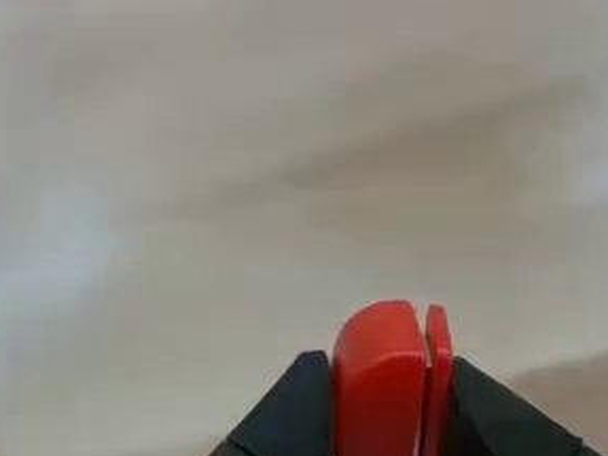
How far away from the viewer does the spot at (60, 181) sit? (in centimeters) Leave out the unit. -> 18.6
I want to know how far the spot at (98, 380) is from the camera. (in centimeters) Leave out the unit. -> 19.7
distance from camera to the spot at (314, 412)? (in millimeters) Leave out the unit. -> 81
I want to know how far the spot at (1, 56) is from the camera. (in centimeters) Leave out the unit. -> 18.1
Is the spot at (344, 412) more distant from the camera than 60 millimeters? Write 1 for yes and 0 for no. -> 1
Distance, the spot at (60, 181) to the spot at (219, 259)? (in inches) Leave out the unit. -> 1.9
